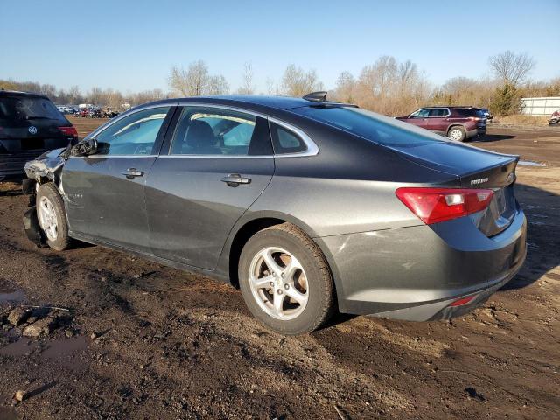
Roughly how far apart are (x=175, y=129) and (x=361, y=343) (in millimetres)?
2224

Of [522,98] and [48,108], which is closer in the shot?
[48,108]

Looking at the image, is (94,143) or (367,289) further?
(94,143)

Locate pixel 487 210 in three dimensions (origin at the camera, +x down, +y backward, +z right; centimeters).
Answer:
(0, -267, 124)

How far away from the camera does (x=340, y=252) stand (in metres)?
2.68

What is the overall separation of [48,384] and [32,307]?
1.15 meters

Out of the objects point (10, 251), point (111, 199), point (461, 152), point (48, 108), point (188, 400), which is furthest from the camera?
point (48, 108)

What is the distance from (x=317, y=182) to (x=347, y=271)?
0.58 meters

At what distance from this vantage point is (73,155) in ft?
14.7

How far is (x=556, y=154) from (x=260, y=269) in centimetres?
1530

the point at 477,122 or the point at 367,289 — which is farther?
the point at 477,122

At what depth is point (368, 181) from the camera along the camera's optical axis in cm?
264

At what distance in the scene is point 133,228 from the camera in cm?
384

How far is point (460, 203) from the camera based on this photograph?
2.53 metres

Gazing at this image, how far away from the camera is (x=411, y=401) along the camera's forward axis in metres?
2.41

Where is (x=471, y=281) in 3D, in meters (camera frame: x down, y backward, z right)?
(0.41, -2.57, 1.10)

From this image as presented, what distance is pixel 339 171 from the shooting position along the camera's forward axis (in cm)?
276

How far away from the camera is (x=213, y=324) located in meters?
3.26

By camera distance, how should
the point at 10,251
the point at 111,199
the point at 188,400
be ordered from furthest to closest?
1. the point at 10,251
2. the point at 111,199
3. the point at 188,400

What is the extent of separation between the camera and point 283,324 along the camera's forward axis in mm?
3041

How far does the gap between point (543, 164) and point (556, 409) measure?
456 inches

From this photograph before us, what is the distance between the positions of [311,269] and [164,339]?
1.14m

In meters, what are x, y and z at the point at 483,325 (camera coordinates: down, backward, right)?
(0.83, -3.24, 1.48)
